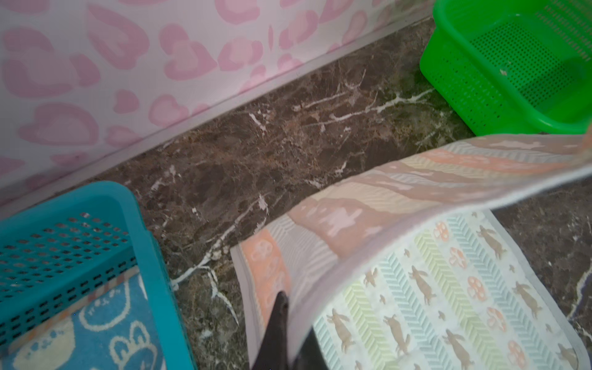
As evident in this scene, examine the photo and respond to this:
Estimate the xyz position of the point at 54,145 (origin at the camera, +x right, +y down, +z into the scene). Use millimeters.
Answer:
(-307, -49, 272)

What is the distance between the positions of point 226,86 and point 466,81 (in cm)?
38.0

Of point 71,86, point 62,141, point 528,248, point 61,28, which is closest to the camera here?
point 61,28

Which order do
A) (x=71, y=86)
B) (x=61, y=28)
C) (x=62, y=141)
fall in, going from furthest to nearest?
(x=62, y=141) > (x=71, y=86) > (x=61, y=28)

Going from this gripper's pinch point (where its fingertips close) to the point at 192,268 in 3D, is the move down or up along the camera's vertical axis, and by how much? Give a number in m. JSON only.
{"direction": "down", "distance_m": 0.052}

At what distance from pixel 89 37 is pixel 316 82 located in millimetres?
303

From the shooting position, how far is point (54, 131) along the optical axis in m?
0.260

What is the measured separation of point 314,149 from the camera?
1.101 ft

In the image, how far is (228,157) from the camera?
0.323 m

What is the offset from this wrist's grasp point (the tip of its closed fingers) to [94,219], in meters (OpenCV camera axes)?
(-0.196, -0.018, 0.117)

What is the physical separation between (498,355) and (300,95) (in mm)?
435

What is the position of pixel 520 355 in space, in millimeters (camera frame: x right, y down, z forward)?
(293, 200, 260)

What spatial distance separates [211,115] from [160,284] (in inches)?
9.99

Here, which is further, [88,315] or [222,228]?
[222,228]

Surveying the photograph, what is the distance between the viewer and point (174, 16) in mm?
234

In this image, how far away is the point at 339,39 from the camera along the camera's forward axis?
411 millimetres

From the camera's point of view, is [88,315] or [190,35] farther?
[190,35]

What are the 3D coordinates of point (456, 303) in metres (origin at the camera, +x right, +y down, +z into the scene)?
(0.225, 0.148, 0.276)

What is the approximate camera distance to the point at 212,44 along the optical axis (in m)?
0.283

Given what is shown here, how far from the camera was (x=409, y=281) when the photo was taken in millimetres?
281

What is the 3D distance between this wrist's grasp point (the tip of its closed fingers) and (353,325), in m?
0.219

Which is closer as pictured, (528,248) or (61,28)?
(61,28)

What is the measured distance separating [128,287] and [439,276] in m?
0.379

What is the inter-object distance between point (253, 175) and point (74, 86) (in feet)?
0.741

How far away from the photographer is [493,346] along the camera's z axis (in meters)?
0.261

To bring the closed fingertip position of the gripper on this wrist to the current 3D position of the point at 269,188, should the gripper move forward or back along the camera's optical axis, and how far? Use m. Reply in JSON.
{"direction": "forward", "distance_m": 0.218}

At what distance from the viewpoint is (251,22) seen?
0.289 metres
